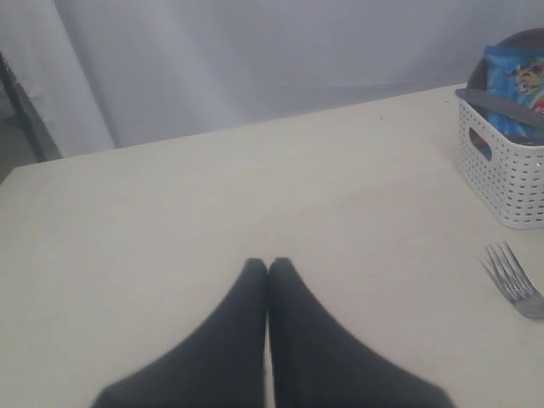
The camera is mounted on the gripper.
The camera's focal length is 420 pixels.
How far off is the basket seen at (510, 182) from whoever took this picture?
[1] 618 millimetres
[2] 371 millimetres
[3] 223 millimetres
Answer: [2] 371 millimetres
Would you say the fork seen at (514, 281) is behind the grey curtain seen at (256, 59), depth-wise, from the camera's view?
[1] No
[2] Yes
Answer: [1] No
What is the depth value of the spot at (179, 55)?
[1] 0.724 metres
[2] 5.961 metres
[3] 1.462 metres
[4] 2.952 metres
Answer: [1] 0.724 metres
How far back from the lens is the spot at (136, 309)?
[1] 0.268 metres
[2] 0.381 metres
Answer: [2] 0.381 metres
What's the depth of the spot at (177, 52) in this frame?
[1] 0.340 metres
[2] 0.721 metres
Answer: [2] 0.721 metres
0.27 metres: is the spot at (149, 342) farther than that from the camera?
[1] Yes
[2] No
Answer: [1] Yes
